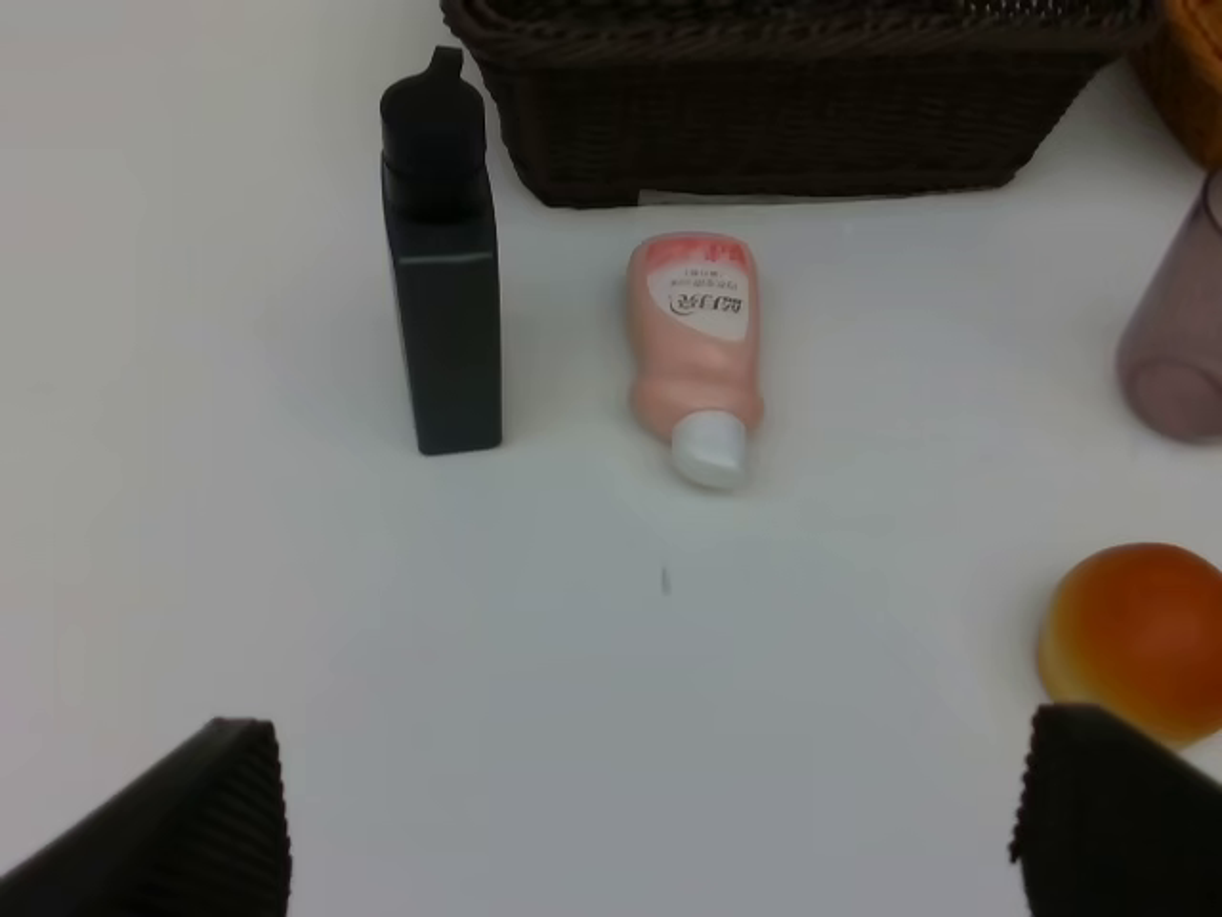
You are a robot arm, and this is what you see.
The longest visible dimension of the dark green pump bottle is 14.1 centimeters.
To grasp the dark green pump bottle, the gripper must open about 3.4 centimeters.
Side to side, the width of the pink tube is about 4.8 centimeters.
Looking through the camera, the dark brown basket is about 49.3 centimeters away.
